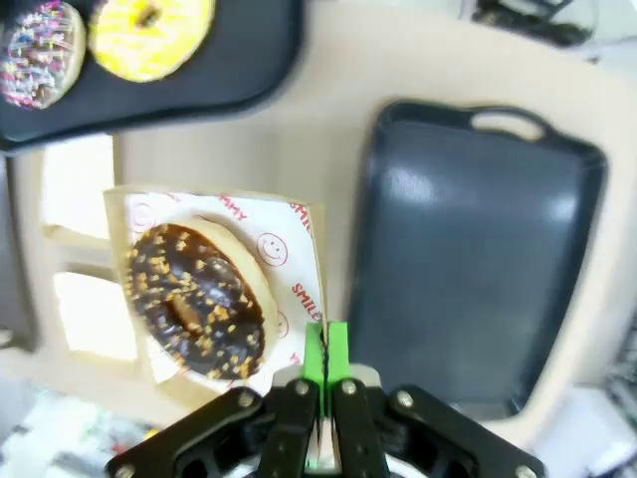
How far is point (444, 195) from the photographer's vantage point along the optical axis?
1.182 feet

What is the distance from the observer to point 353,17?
1.019 feet

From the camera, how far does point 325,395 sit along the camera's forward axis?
12.0 cm

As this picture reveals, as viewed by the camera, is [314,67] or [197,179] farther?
[197,179]

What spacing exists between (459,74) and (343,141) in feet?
0.47

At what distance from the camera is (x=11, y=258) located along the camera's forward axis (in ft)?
1.37

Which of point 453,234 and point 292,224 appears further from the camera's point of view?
point 453,234

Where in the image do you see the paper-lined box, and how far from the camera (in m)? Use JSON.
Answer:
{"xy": [284, 244], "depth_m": 0.159}

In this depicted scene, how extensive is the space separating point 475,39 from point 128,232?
0.36m

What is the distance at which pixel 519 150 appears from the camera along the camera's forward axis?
0.34 metres

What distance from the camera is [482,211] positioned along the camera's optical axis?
1.190 feet

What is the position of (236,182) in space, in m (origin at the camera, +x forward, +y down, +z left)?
(0.371, -0.069, 0.088)

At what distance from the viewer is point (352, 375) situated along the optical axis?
0.12 metres

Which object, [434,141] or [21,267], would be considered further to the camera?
[21,267]

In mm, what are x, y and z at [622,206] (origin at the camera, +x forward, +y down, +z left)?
(352, -54, -397)

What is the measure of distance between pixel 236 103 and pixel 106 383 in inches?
18.56

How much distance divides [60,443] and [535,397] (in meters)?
0.96

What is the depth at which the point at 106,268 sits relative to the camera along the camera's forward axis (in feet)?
1.36
